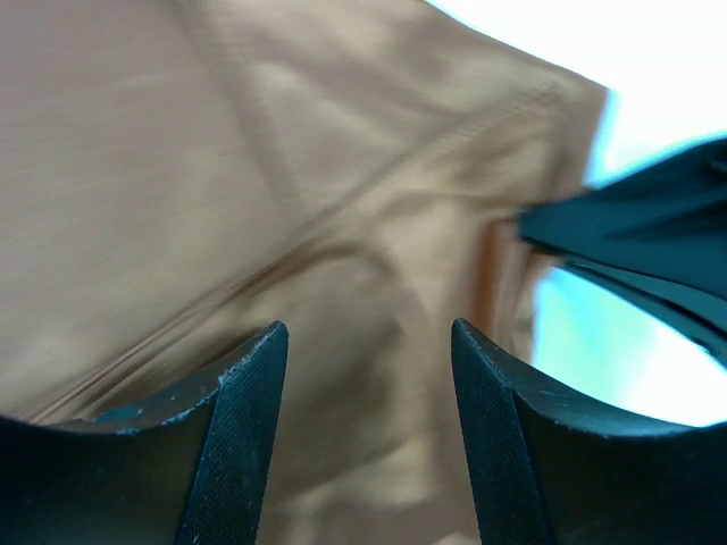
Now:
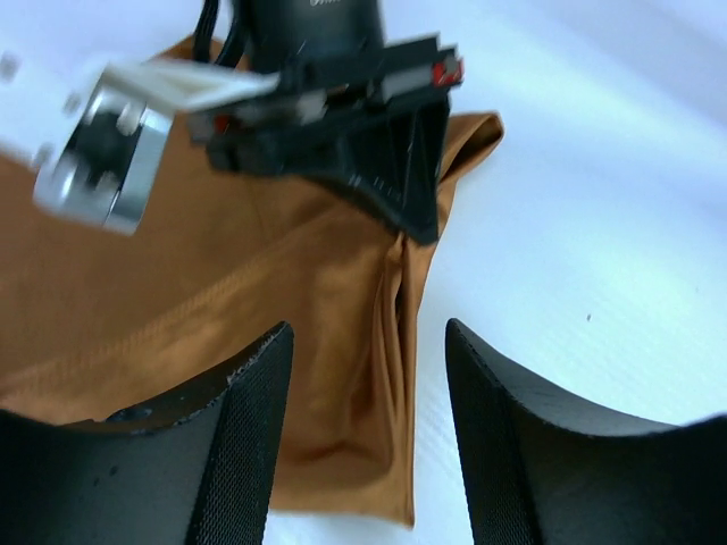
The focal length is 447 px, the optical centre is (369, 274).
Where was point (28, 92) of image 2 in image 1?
moved
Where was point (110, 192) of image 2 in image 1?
moved
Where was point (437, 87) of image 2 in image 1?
moved
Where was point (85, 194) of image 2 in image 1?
moved
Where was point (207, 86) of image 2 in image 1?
moved
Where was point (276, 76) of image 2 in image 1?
out of view
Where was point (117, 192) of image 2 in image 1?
moved
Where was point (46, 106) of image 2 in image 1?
moved
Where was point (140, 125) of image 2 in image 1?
moved
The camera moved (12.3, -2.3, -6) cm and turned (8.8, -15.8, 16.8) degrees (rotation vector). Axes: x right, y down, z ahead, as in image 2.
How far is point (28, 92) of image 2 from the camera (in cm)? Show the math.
Match in image 1: it moved, so can't triangulate
Estimated depth ≈ 11.0 cm
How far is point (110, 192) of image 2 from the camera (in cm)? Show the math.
Match in image 1: it moved, so can't triangulate
Estimated depth ≈ 12.6 cm
